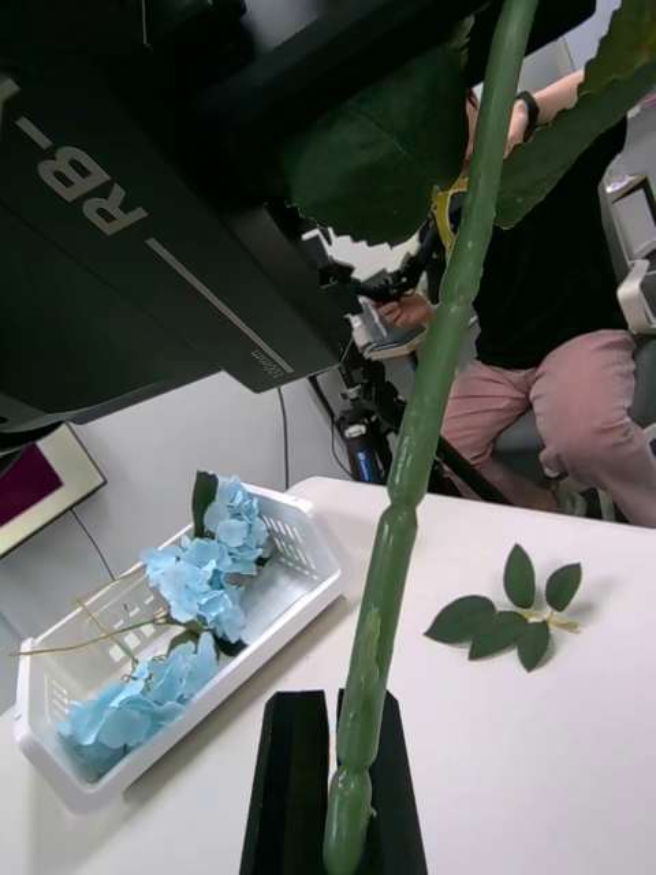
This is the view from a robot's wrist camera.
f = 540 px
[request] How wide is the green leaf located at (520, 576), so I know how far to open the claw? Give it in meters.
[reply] 0.027 meters
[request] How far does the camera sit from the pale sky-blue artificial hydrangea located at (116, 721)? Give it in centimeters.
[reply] 51.5 centimeters
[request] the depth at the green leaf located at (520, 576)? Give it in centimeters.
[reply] 48.2 centimeters
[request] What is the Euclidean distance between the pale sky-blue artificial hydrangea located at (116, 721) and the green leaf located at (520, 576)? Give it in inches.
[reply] 16.0 inches
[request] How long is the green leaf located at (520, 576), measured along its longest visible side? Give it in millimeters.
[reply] 56 millimeters
